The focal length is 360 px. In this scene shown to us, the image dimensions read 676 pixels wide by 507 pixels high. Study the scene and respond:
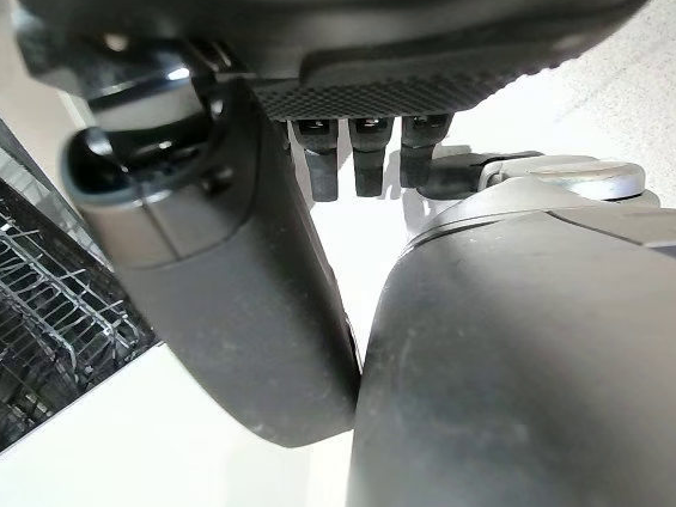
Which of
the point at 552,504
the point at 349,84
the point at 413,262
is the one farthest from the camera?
the point at 413,262

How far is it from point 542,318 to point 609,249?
1.42 inches

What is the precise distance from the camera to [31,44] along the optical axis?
4.5 cm

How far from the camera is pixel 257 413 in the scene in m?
0.068

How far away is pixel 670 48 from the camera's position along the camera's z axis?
1.805 ft

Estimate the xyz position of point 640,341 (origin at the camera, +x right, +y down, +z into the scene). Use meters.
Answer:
(0.048, 0.014, 0.056)

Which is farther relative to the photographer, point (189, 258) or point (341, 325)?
point (341, 325)

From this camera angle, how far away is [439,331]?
7.0 centimetres

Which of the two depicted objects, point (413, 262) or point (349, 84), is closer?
point (349, 84)

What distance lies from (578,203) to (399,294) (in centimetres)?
8.1

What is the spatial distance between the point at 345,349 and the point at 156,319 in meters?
0.035

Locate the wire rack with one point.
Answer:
(31, 276)

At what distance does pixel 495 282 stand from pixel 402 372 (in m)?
0.030

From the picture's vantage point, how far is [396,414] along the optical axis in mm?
60

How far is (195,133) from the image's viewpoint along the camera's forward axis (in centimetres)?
4.9

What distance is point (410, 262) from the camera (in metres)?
0.109

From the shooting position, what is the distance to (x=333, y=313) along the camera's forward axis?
66 mm

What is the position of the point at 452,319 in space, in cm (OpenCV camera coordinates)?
(2.3, 1.3, 7.2)
